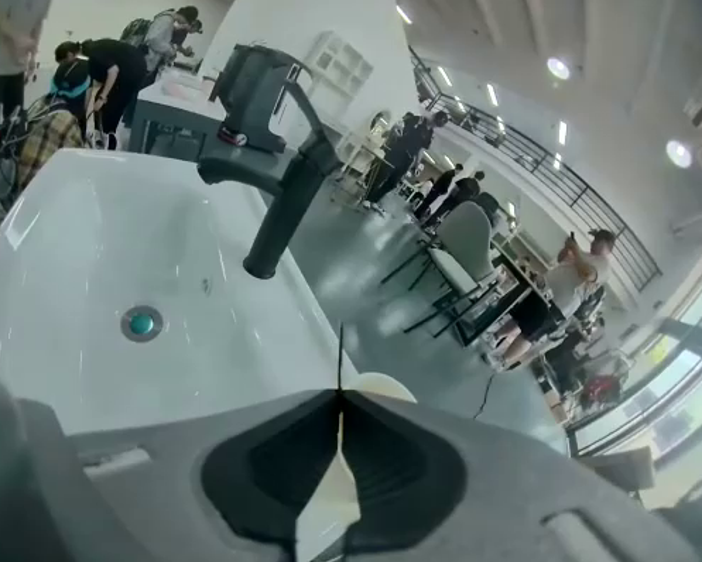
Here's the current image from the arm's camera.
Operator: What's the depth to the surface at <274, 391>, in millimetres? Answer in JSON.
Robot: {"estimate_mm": 184}
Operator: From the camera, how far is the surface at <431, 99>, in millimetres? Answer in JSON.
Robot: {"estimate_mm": 4763}
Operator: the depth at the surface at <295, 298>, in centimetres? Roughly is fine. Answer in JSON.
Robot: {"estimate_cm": 28}
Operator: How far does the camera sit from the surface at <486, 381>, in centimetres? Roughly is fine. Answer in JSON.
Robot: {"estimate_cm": 153}
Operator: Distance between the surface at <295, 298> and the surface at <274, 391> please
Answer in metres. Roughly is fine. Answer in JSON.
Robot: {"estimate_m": 0.12}
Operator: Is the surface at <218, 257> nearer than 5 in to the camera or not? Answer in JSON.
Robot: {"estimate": false}
